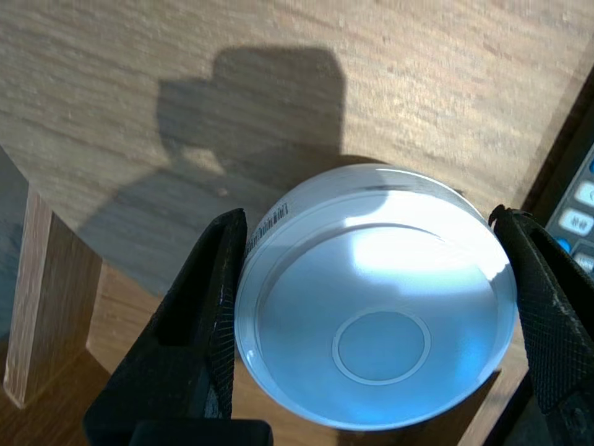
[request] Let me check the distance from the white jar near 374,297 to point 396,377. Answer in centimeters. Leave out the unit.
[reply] 2.4
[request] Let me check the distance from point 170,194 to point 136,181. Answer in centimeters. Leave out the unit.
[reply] 1.6
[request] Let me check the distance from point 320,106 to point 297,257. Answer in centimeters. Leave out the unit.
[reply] 9.9
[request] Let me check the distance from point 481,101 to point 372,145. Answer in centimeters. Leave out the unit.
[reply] 4.7
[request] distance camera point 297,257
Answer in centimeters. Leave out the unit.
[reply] 8.7
